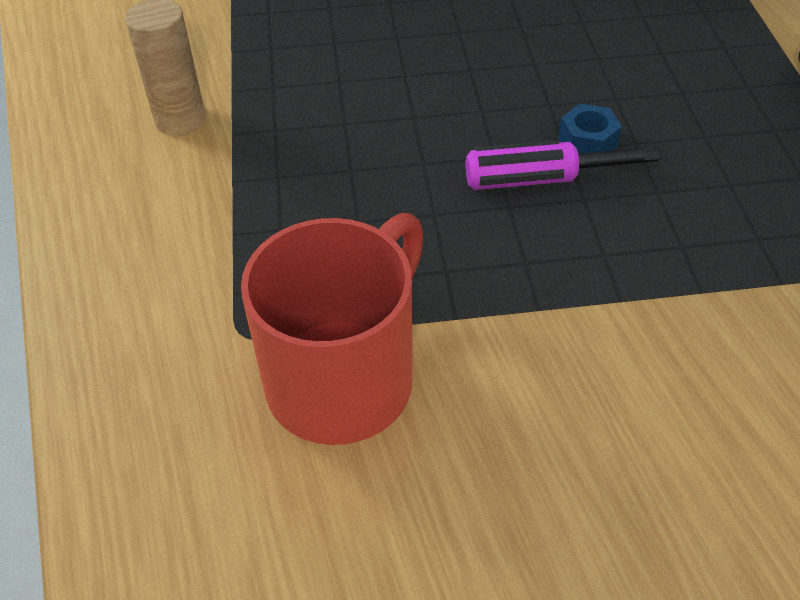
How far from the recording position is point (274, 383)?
41.2 centimetres

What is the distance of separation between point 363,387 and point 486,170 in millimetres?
181

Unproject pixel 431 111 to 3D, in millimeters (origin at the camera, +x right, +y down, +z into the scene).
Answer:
(21, -123, 593)

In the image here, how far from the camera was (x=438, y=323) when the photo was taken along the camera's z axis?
1.577 feet

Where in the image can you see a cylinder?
[166,66]

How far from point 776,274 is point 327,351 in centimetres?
26.9

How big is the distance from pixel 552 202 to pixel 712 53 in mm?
193

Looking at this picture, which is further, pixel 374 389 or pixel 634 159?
pixel 634 159

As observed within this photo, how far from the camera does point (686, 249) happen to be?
0.511 meters

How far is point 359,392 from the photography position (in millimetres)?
404

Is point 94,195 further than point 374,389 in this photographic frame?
Yes

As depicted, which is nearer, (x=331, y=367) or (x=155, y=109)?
(x=331, y=367)

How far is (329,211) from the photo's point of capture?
53.5 centimetres

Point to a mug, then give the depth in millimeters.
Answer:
(331, 303), 465 millimeters

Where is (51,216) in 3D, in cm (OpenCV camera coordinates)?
(-20.6, -4.9, 53.7)

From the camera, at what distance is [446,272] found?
503mm

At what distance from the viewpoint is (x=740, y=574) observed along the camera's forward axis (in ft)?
1.280

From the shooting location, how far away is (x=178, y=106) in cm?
56.5

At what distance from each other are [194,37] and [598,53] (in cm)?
28.7
